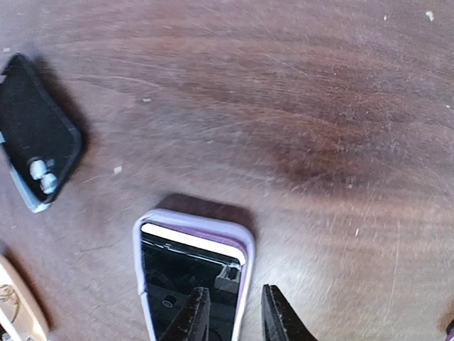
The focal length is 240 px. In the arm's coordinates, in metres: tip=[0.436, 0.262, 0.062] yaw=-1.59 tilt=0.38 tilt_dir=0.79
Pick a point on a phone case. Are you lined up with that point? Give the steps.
Phone case: at (234, 234)
Going straight down, the gripper lands at: (252, 256)
Offset right in the picture ≈ -0.011 m
Offset up in the picture ≈ 0.013 m
Picture right, in the arm's axes = (cos(yaw), sin(yaw)) = (cos(-1.59), sin(-1.59)) = (-0.019, -1.000)
Picture up, in the arm's axes = (-sin(yaw), cos(yaw)) = (1.000, -0.019)
Move = offset right × picture right + offset up × picture up = -0.011 × (-0.019, -1.000) + 0.013 × (1.000, -0.019) = (0.013, 0.011) m
Goal = tip + move = (0.436, 0.262) + (0.013, 0.011) = (0.449, 0.273) m
Distance to move = √(0.013² + 0.011²) = 0.017 m
Lined up (within 0.02 m)? 0.017 < 0.02, so yes
